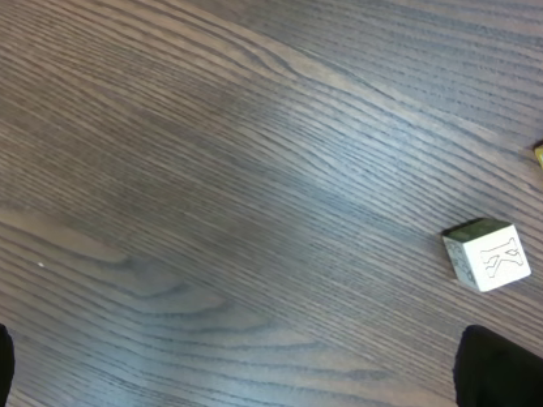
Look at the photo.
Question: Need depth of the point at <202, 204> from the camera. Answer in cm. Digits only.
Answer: 26.8

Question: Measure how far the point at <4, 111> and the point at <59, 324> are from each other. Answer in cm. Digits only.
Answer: 14.5

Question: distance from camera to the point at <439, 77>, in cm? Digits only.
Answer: 26.8

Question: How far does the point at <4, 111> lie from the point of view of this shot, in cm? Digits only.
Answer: 25.6

